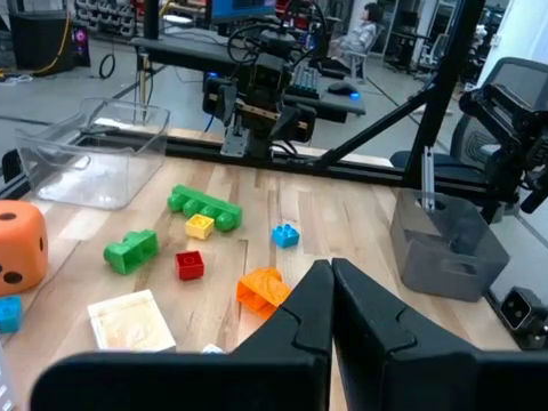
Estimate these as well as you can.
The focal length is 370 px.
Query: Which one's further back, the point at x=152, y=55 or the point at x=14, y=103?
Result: The point at x=14, y=103
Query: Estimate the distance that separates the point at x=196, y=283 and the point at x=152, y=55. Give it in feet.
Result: ~3.3 ft
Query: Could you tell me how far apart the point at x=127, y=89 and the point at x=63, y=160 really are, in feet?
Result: ~12.3 ft
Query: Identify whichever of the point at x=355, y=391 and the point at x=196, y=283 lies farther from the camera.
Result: The point at x=196, y=283
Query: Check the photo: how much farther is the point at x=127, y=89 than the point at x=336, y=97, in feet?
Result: ~8.8 ft
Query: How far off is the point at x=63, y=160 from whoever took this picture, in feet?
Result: ~1.9 ft
